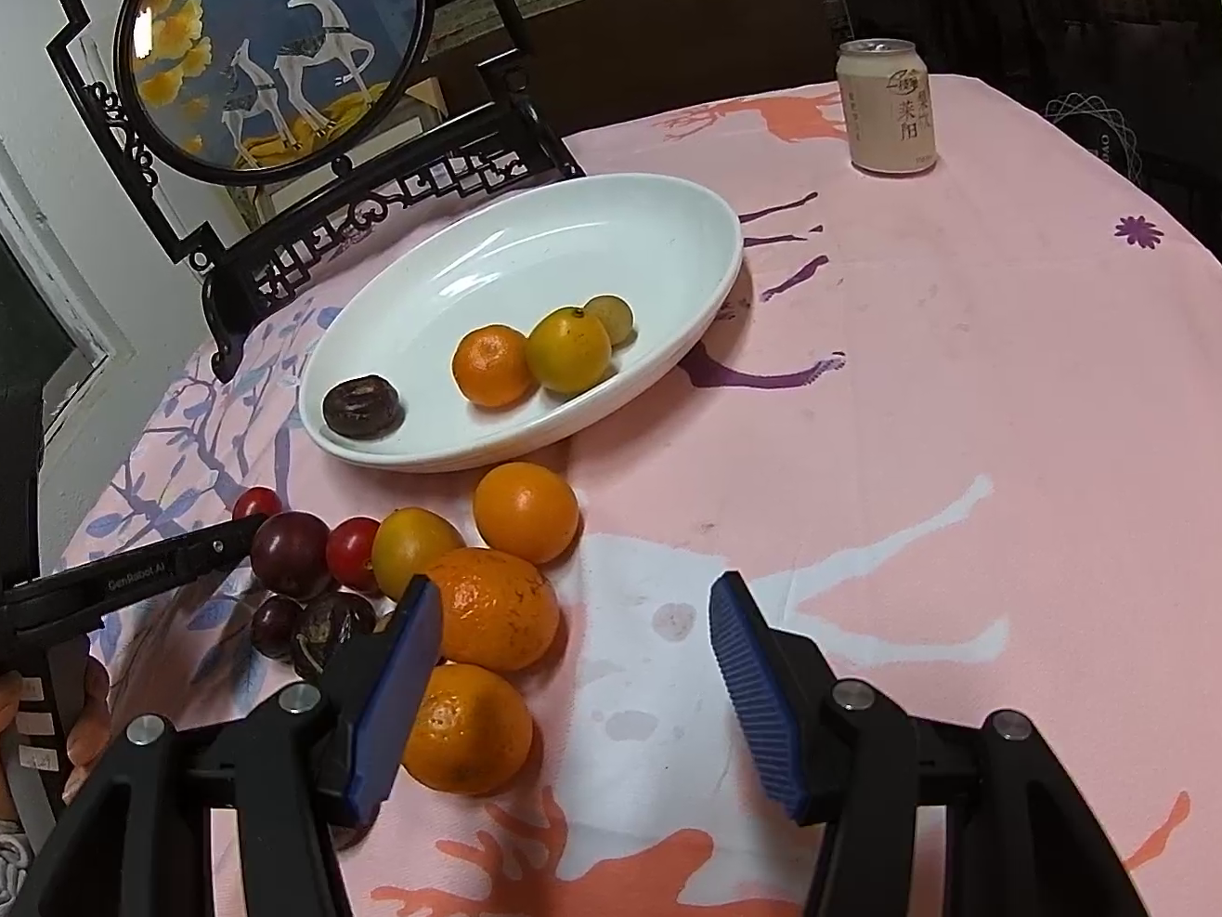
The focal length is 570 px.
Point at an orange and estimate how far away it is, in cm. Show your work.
Pixel: (502, 611)
Edge pixels: (484, 549), (508, 671)
Apparent size = √((508 - 484)² + (671 - 549)²) = 124 px
True size ≈ 3.8 cm
Distance from the camera = focal length · true size / apparent size = 570 · 3.8 / 124 = 17.5 cm
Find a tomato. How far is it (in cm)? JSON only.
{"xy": [347, 553], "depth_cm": 21.1}
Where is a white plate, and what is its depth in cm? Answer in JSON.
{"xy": [657, 242], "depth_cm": 32.3}
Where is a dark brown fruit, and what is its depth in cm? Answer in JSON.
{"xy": [357, 406], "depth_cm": 27.0}
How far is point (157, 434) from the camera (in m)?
0.452
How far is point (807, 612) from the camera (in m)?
0.158
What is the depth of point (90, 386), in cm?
99.0
